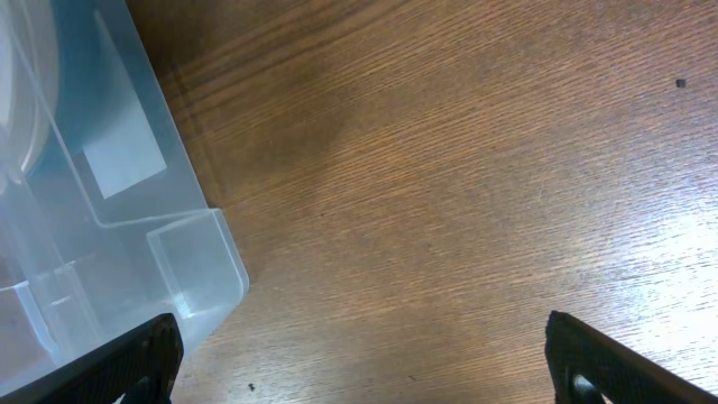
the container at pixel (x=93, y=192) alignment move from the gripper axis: Left by 22cm, down by 5cm.
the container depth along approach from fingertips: 20cm.
